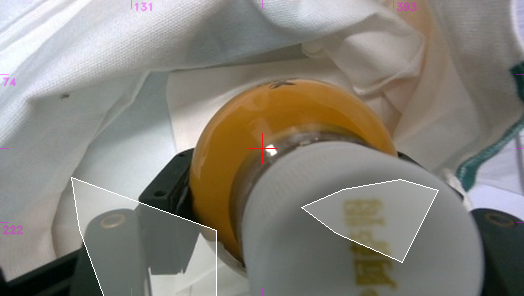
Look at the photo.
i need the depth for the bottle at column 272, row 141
8.2 cm
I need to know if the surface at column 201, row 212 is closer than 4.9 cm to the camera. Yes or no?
no
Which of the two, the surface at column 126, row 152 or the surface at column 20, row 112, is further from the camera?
the surface at column 126, row 152
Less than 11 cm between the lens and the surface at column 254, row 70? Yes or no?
no
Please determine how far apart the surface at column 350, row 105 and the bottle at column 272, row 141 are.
3.0 cm
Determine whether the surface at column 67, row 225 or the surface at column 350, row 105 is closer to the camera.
the surface at column 350, row 105
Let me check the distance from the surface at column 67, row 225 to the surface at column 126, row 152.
6.5 cm
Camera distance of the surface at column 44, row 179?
14.7 cm
